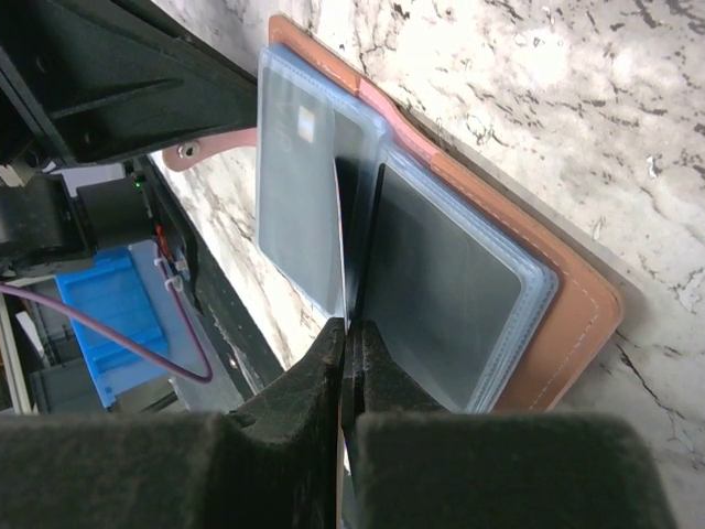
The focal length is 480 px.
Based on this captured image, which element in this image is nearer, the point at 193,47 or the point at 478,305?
the point at 478,305

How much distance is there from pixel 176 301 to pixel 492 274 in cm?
48.7

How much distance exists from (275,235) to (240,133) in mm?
46

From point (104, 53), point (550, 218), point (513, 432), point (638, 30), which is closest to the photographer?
point (513, 432)

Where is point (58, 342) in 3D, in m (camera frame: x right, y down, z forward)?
(-1.375, 0.365, 2.280)

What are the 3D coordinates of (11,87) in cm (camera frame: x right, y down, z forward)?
(-11.8, -6.1, 17.0)

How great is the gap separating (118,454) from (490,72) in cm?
10.5

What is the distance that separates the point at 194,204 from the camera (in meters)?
0.369

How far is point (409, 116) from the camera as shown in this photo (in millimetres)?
135

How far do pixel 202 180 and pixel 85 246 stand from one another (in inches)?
6.47

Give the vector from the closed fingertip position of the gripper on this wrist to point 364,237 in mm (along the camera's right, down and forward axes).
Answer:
(4, -28, 10)

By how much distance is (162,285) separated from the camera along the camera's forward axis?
0.641m

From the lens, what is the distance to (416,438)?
0.032 m

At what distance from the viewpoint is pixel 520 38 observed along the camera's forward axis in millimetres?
98

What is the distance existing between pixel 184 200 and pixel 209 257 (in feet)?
0.177

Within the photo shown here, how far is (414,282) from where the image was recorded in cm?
14.7

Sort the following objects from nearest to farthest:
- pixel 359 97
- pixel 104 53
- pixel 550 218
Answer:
pixel 550 218
pixel 359 97
pixel 104 53

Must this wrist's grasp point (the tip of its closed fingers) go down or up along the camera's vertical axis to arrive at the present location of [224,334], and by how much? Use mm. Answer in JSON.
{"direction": "down", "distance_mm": 40}

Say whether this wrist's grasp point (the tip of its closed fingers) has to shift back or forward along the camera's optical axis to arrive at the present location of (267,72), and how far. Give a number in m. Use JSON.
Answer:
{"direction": "forward", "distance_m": 0.027}

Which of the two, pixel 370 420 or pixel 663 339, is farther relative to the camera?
pixel 663 339

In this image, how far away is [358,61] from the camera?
0.483 ft

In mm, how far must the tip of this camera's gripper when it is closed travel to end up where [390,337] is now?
23

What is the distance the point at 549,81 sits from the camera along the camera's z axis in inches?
3.78

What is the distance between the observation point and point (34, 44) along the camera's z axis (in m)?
0.170

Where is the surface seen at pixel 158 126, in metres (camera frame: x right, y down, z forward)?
(-0.079, -0.056, 0.197)

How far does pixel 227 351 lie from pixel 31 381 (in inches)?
84.39

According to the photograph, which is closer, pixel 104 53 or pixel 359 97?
pixel 359 97
